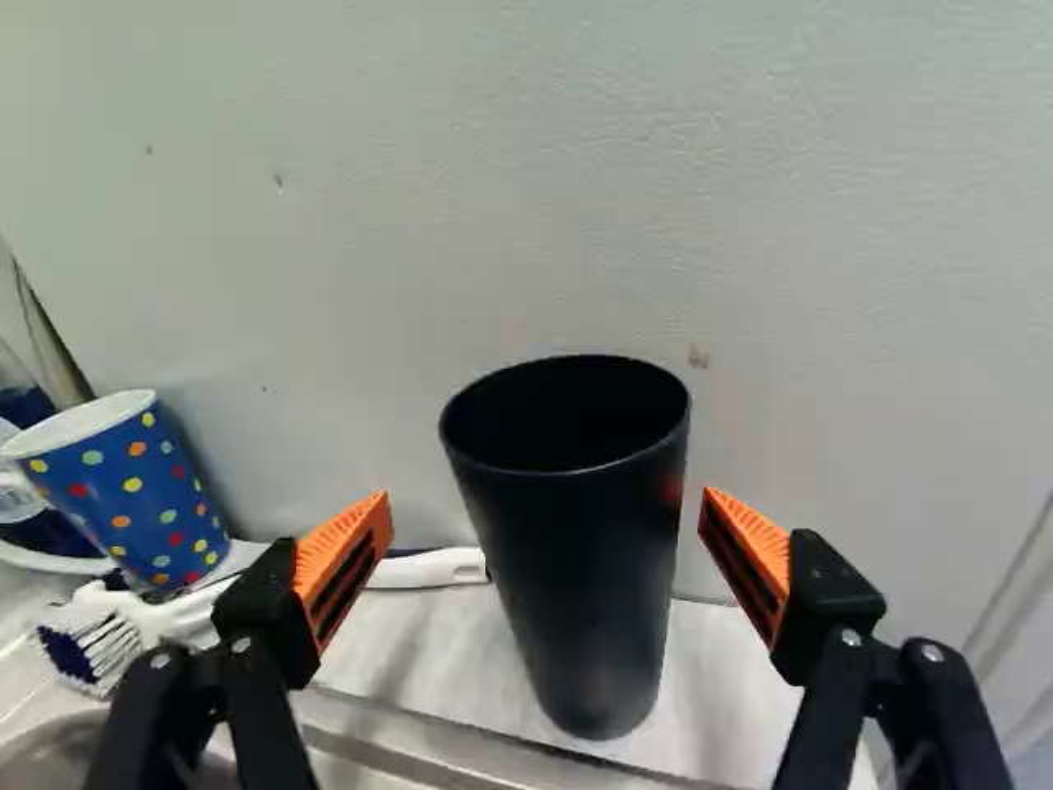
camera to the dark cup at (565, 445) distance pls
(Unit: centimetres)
Measured from the camera, the dark cup at (565, 445) is 18.6 centimetres away.
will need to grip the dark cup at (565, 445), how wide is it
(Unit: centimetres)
From the image, the width of the dark cup at (565, 445) is estimated at 7.1 centimetres.
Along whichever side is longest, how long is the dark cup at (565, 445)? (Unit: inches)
The estimate for the length of the dark cup at (565, 445) is 6.1 inches.
